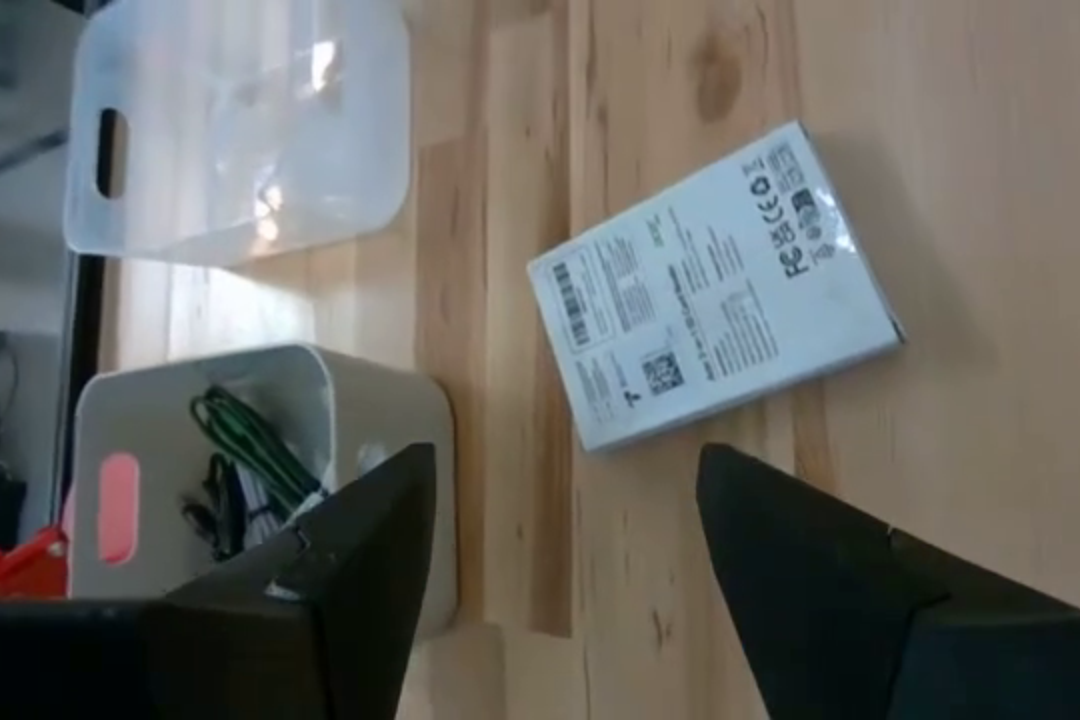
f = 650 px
Operator: Across, is the box at (719, 279) bigger than 300 mm?
Robot: No
